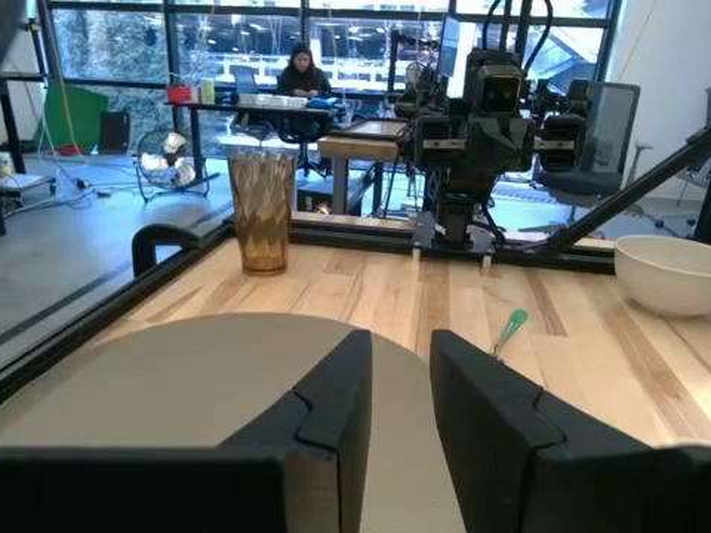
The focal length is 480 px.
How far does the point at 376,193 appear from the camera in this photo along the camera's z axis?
2.864 metres

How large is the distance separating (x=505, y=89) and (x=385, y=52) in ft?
12.775

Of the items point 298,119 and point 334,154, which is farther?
point 298,119

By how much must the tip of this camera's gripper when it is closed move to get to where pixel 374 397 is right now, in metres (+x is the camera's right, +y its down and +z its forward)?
(0.005, 0.095, 0.309)

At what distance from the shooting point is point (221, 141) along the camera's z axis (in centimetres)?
441.6

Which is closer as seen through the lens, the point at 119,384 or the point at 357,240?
the point at 119,384

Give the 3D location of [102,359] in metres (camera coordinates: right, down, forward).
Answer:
(-0.240, 0.088, 0.454)

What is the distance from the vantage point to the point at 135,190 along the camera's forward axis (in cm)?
413.7

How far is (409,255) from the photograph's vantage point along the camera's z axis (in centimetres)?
76.1

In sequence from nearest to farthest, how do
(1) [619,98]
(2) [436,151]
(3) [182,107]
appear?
(2) [436,151], (1) [619,98], (3) [182,107]

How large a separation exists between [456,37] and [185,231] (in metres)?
3.984

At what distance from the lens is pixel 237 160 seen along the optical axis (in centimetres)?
62.7

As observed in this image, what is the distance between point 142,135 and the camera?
183.18 inches

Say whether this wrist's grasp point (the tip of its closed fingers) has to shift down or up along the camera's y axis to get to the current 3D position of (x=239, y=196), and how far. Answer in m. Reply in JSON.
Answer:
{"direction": "up", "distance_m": 0.114}

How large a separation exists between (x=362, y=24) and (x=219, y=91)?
1.338 meters

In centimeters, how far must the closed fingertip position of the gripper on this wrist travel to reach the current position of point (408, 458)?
27.3

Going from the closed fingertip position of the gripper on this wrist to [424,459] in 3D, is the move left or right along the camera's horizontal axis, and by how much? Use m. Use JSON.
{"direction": "right", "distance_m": 0.040}

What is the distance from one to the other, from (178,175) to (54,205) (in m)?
0.967

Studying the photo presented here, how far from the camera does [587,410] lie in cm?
41.4

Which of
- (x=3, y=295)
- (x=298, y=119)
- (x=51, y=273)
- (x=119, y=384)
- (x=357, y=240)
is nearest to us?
(x=119, y=384)

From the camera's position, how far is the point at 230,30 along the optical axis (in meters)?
4.272

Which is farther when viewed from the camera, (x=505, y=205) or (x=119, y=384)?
(x=505, y=205)

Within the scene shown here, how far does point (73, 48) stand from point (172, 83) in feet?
3.488

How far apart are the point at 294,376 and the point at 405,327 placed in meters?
0.153

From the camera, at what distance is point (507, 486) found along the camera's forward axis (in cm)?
6.5

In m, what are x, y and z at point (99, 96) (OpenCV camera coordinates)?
(-2.397, -1.593, 4.505)

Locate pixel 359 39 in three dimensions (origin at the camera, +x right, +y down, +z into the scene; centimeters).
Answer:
(3.3, -195.3, 412.1)
